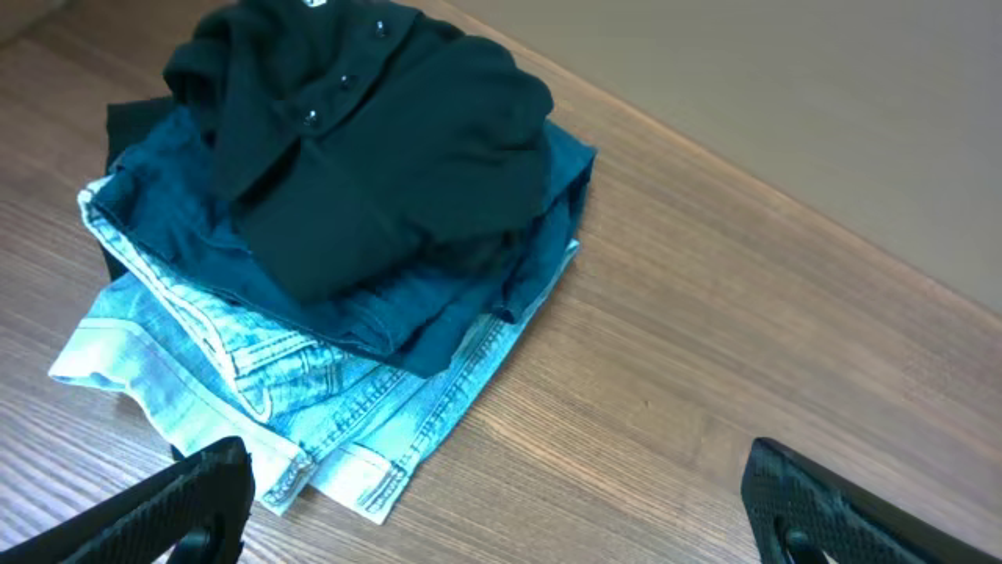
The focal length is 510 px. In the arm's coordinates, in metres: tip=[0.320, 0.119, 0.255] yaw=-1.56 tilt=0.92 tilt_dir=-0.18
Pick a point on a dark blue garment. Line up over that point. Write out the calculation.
Dark blue garment: at (398, 320)
Going straight down, the gripper lands at: (398, 506)
Error right in the picture ≈ -0.015 m
Error up in the picture ≈ 0.092 m
Picture right, in the arm's axes = (cos(yaw), sin(yaw)) = (cos(-1.56), sin(-1.56)) = (0.011, -1.000)
Picture up, in the arm's axes = (-sin(yaw), cos(yaw)) = (1.000, 0.011)
Move = error right * picture right + error up * picture up = -0.015 * (0.011, -1.000) + 0.092 * (1.000, 0.011) = (0.092, 0.016) m
Target = tip + move = (0.320, 0.119) + (0.092, 0.016) = (0.412, 0.135) m
Distance to move = sqrt(0.092^2 + 0.016^2) = 0.093 m
Lined up before the move (within 0.02 m)? 0.093 >= 0.02, so no
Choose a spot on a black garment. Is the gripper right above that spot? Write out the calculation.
Black garment: at (370, 112)
Going straight down, the gripper lands at: (398, 506)
Error right in the picture ≈ -0.045 m
Error up in the picture ≈ 0.208 m
Picture right, in the arm's axes = (cos(yaw), sin(yaw)) = (cos(-1.56), sin(-1.56)) = (0.011, -1.000)
Picture up, in the arm's axes = (-sin(yaw), cos(yaw)) = (1.000, 0.011)
Move = error right * picture right + error up * picture up = -0.045 * (0.011, -1.000) + 0.208 * (1.000, 0.011) = (0.208, 0.047) m
Target = tip + move = (0.320, 0.119) + (0.208, 0.047) = (0.528, 0.166) m
Distance to move = sqrt(0.208^2 + 0.047^2) = 0.213 m
Lined up (within 0.02 m)? 0.213 >= 0.02, so no
